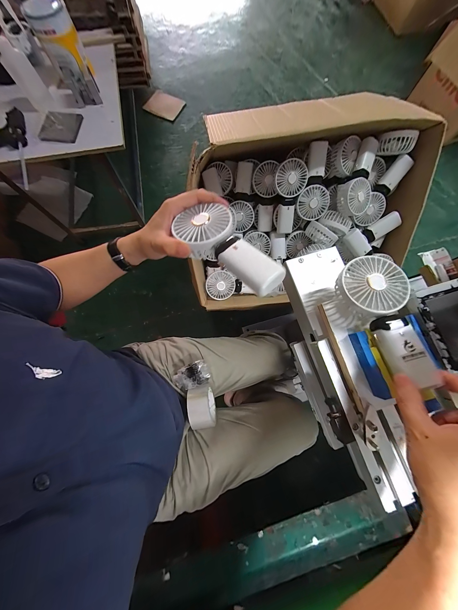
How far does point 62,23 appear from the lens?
0.510 meters

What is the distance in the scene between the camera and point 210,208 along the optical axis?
313 millimetres

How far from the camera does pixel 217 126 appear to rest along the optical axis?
22.89 inches

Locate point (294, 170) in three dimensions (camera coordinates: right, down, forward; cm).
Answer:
(17.5, -36.0, 55.9)

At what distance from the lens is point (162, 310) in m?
1.174

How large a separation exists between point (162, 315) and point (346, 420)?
1023mm

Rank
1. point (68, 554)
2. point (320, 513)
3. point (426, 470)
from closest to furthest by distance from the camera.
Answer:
point (68, 554), point (426, 470), point (320, 513)

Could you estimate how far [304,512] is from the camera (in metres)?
0.478

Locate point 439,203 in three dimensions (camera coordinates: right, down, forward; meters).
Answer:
(1.423, -0.685, 1.413)

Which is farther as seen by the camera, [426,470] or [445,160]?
[445,160]

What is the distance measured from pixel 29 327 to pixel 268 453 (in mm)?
455

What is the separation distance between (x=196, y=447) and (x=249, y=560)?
0.847ft

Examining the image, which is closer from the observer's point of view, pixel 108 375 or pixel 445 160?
pixel 108 375

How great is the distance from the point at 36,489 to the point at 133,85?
77.87 inches

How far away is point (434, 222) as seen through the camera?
4.501ft

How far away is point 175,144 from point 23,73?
41.35 inches

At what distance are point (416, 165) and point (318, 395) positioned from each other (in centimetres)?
63.9

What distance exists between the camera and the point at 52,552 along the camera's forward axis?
0.483ft

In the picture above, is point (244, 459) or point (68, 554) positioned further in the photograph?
point (244, 459)

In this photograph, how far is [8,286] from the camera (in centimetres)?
25.8

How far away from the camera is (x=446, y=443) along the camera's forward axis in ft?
0.643

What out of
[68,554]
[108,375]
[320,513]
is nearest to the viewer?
[68,554]

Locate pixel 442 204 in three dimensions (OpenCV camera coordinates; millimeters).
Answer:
(1440, -681, 1413)
